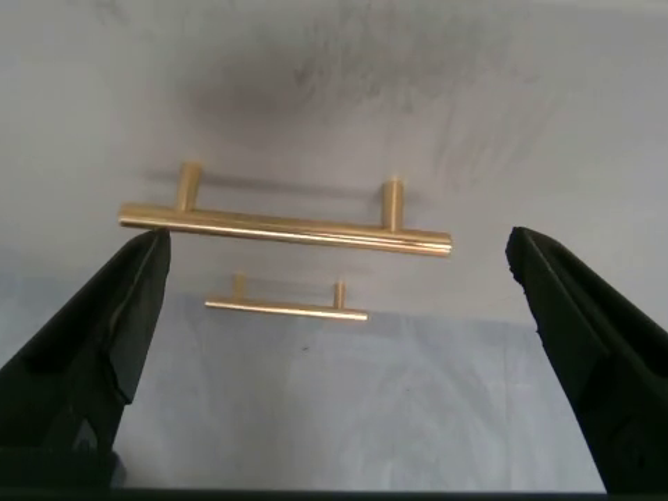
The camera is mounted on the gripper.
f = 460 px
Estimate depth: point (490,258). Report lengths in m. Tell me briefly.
0.340 m or so.
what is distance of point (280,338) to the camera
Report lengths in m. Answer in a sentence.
Point (280,338) sits about 0.610 m away.
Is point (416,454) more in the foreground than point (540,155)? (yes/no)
No.
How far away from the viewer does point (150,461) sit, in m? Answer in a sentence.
Point (150,461) sits about 0.541 m away.
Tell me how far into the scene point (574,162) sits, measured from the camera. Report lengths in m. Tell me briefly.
0.205 m or so.
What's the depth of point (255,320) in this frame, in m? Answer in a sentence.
It's roughly 0.611 m from the lens.
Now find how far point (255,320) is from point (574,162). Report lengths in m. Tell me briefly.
Around 0.478 m.
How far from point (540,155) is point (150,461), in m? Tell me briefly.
Close to 0.551 m.
